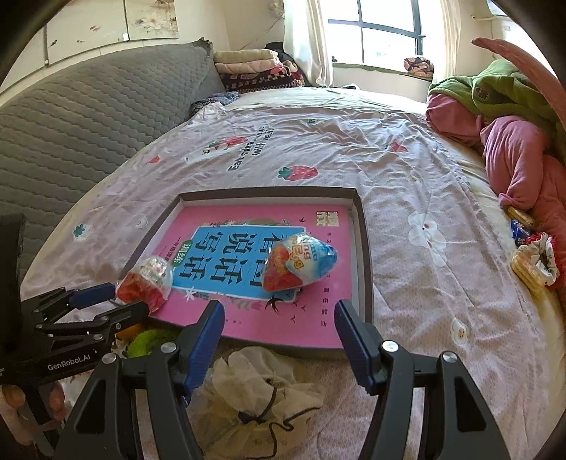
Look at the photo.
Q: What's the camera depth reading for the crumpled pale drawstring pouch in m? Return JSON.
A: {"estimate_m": 0.116}
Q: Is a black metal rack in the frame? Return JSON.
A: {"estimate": false}
